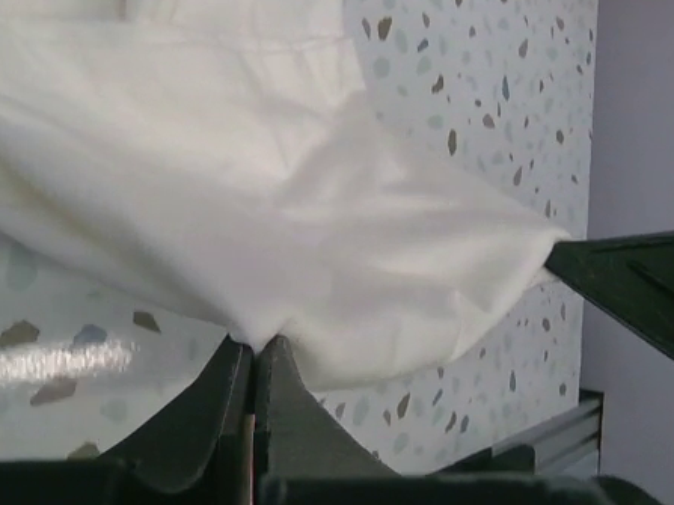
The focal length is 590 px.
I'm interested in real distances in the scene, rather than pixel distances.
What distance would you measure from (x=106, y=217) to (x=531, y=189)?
0.473m

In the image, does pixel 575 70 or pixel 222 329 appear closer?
pixel 222 329

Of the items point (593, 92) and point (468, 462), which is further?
point (593, 92)

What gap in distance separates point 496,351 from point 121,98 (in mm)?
421

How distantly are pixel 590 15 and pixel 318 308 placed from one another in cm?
65.0

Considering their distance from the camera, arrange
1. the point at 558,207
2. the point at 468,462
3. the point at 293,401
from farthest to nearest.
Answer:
the point at 558,207 → the point at 468,462 → the point at 293,401

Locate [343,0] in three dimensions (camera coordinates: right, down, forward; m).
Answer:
(0.003, -0.161, 0.376)

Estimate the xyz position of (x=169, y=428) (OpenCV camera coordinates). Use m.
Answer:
(-0.025, 0.026, 0.085)

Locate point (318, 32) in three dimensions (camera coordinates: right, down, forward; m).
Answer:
(-0.011, -0.131, 0.349)

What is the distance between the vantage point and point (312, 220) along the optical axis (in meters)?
0.283

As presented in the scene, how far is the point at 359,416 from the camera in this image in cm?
41.1

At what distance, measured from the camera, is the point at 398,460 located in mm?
447

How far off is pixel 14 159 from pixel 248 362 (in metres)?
0.140

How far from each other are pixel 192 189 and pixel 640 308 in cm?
21.5

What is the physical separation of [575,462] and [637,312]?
47.9 cm

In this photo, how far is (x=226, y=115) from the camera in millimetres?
281

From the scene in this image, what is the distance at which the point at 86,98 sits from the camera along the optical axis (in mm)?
230

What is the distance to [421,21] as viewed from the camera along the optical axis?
44.2cm

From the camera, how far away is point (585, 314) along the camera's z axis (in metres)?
0.738

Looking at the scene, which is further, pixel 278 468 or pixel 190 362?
pixel 190 362

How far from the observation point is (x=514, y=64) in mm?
552

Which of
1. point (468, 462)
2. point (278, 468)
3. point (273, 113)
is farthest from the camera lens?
point (468, 462)

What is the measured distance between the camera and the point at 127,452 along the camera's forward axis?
0.246 ft
